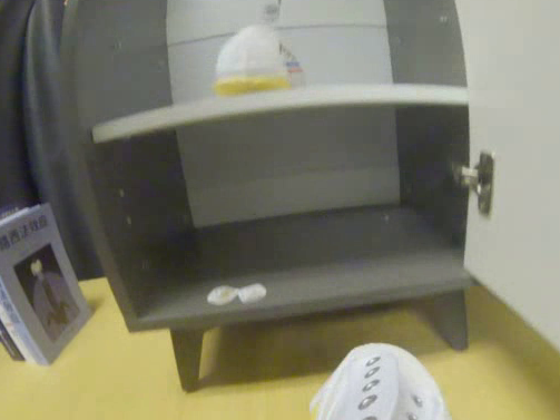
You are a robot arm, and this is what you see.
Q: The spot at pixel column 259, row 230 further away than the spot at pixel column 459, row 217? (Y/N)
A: Y
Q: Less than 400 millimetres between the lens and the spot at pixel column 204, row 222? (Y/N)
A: N
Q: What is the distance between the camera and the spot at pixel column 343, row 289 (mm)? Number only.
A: 335
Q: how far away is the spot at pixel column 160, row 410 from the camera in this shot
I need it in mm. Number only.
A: 351
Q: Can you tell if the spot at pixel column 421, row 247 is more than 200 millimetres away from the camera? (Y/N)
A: Y
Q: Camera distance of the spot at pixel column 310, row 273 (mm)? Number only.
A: 378
